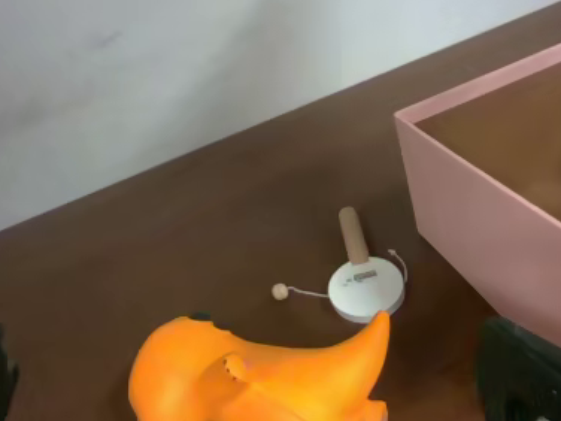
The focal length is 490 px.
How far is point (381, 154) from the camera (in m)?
0.472
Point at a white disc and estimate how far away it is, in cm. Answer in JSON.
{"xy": [367, 284], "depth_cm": 32.3}
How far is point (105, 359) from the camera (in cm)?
36.3
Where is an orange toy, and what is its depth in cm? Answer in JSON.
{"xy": [214, 381], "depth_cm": 23.5}
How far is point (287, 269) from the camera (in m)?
0.379
